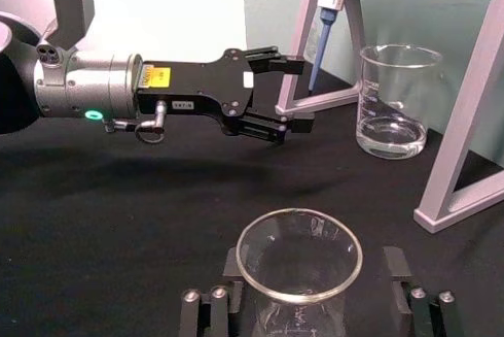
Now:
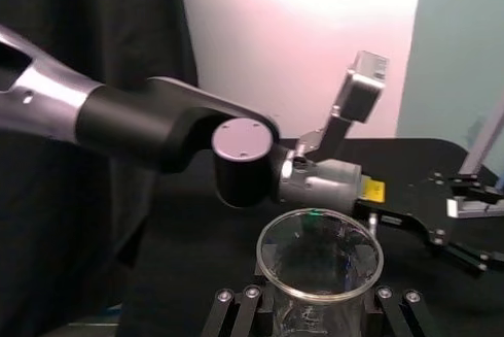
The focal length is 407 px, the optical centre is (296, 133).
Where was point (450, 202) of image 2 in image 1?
[246, 74]
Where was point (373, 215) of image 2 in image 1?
[161, 103]
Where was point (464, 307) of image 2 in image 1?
[294, 189]
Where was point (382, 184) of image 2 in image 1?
[167, 70]
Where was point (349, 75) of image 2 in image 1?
out of view
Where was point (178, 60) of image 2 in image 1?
out of view
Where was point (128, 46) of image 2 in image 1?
out of view
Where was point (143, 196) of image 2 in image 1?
out of view
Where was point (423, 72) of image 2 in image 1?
out of view
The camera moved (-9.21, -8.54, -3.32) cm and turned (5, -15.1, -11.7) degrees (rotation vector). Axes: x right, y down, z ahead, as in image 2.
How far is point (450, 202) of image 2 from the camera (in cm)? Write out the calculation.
Match in image 1: (246, 74)
Lens distortion: small
Without the rotation = (246, 74) rotated by (-5, 15.1, 11.7) degrees = (363, 112)
Shift in y = 112 - 202 = -90 px
Pixels from centre = 112 - 133 = -21 px
Depth = (focal length * move down - pixels from centre * move ahead) / shift = (407 * (-8.54) - (-21) * (-3.32)) / (-90) = (-3475.78 - 69.72) / (-90) = -3545.5 / (-90) = 39.4 cm
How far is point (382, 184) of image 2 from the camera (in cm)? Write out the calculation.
Match in image 1: (167, 70)
Lens distortion: small
Without the rotation = (167, 70) rotated by (-5, 15.1, 11.7) degrees = (289, 95)
Shift in x = 289 - 382 = -93 px
Pixels from centre = 289 - 296 = -7 px
Depth = (focal length * move right - pixels from centre * move ahead) / shift = (407 * (-9.21) - (-7) * (-3.32)) / (-93) = (-3748.47 - 23.24) / (-93) = -3771.71 / (-93) = 40.6 cm
